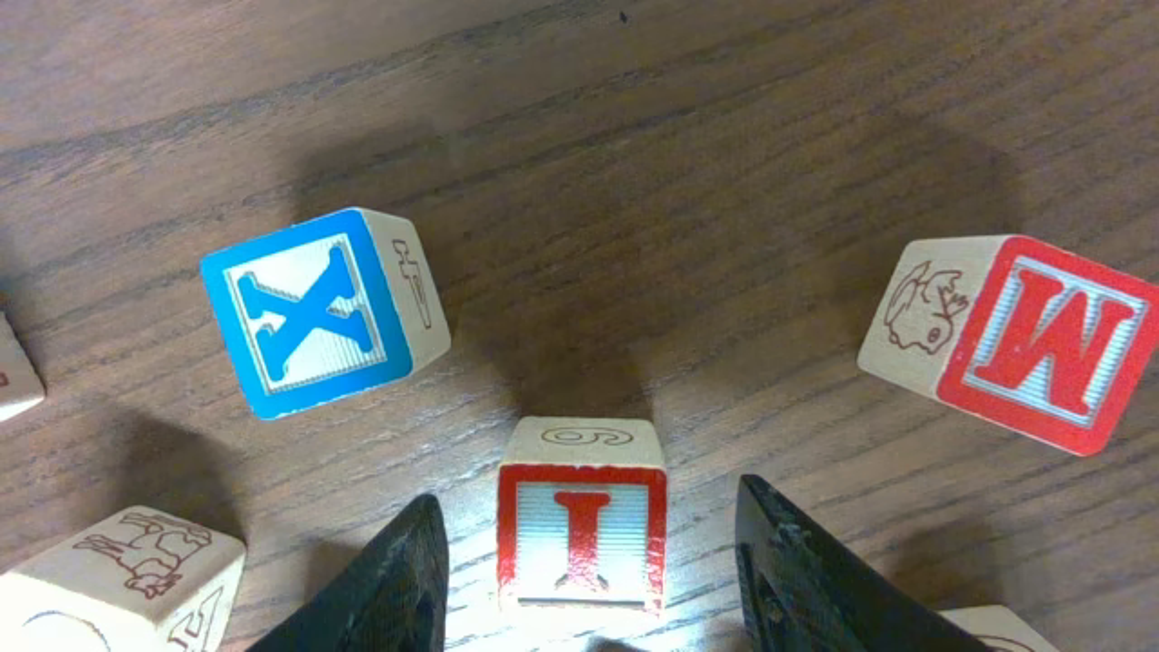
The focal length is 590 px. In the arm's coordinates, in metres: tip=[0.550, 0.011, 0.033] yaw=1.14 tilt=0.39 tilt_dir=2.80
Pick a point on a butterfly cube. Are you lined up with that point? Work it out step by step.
Butterfly cube: pixel (582, 469)
Where the gripper would land: (574, 525)
Offset right in the picture: about 0.001 m
Offset up in the picture: about 0.009 m
Picture right, in the arm's axes = (cos(yaw), sin(yaw)) = (cos(1.14), sin(1.14)) = (0.418, 0.909)
Picture up, in the arm's axes = (-sin(yaw), cos(yaw)) = (-0.909, 0.418)
Move = offset right * picture right + offset up * picture up = 0.001 * (0.418, 0.909) + 0.009 * (-0.909, 0.418) = (-0.008, 0.005) m
New position = tip + move = (0.550, 0.011) + (-0.008, 0.005) = (0.542, 0.016) m
Length of the move = sqrt((-0.008)^2 + 0.005^2) = 0.009 m
Lined up (within 0.02 m)? 0.009 < 0.02, so yes
